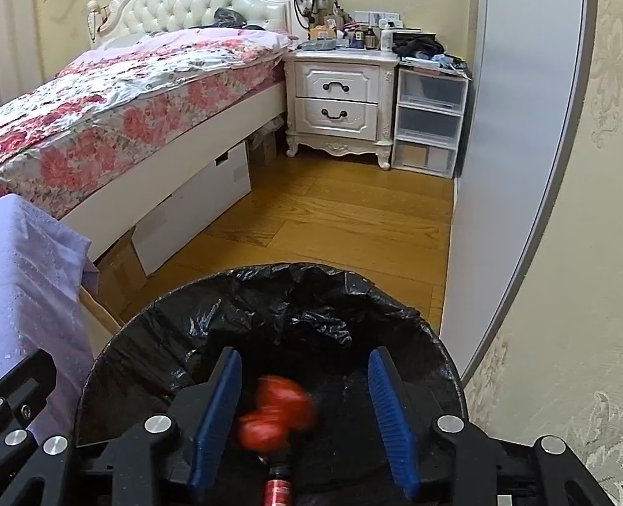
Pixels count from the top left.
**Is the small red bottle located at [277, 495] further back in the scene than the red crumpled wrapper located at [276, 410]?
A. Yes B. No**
B.

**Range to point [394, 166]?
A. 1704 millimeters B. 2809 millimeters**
A.

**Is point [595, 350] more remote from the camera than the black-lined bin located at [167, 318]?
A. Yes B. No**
B.

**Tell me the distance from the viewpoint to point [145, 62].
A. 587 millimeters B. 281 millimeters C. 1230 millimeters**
C.

